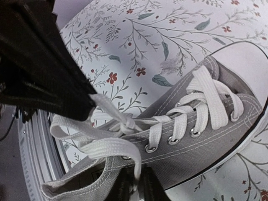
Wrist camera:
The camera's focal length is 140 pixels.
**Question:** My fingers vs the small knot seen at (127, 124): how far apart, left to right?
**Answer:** 0.5 centimetres left

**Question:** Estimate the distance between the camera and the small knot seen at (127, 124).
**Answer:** 7.9 centimetres

